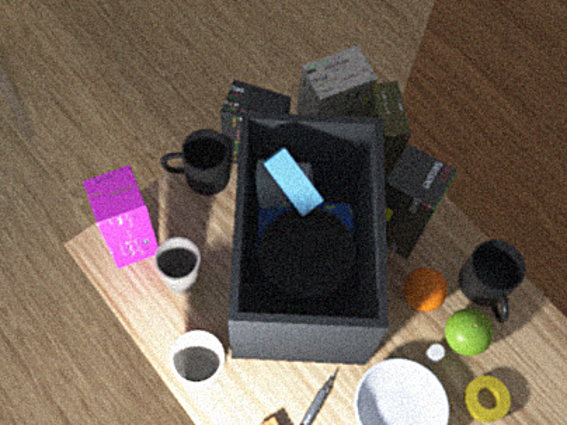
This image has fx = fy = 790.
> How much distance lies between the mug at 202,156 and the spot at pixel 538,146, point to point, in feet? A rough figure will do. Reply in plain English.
Best guess: 2 feet.
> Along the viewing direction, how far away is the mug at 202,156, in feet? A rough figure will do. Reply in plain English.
I'd estimate 4 feet.
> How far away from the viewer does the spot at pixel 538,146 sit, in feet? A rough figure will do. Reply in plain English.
5 feet, roughly.
